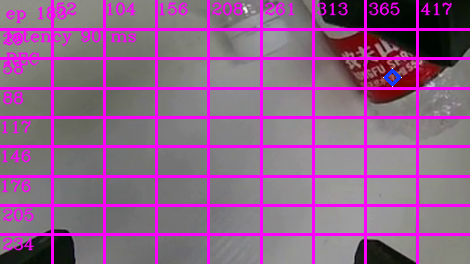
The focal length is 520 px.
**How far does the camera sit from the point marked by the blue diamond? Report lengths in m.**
~0.31 metres

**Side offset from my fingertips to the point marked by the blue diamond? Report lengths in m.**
right: 0.10 metres

